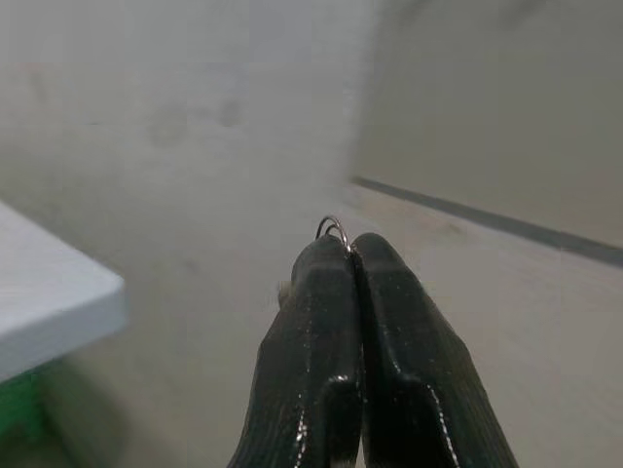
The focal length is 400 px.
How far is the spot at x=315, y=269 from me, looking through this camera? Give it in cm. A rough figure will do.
8 cm, roughly.
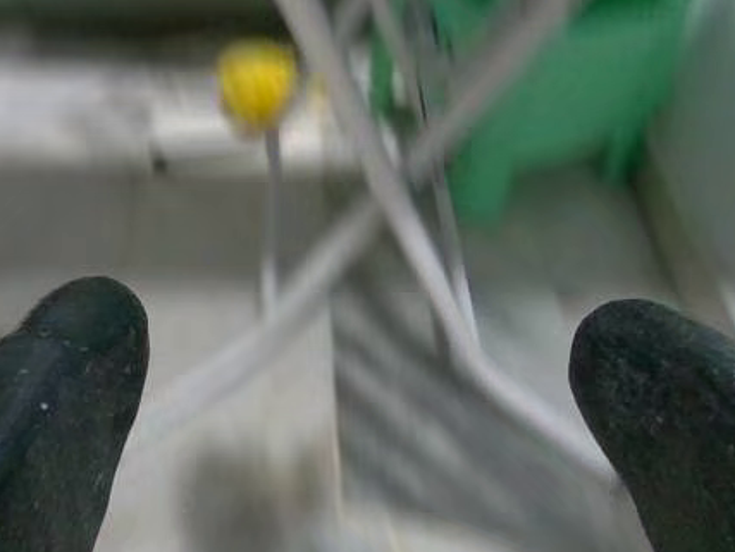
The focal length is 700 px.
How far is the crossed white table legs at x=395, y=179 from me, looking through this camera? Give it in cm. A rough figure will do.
56 cm, roughly.
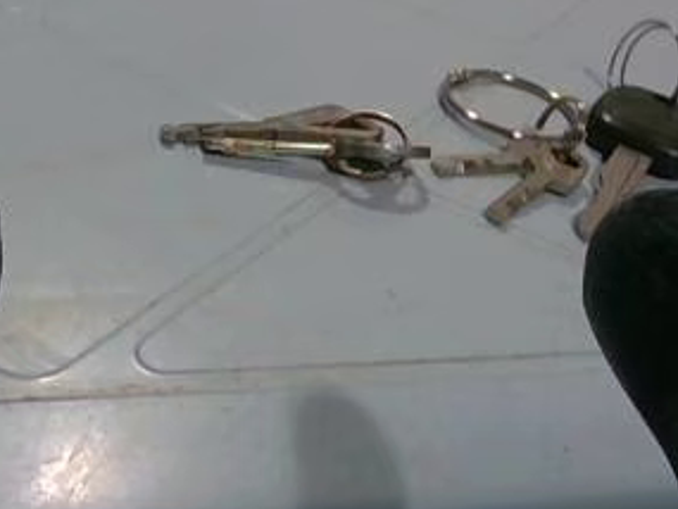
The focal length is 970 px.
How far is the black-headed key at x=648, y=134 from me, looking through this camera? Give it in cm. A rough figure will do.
29 cm, roughly.
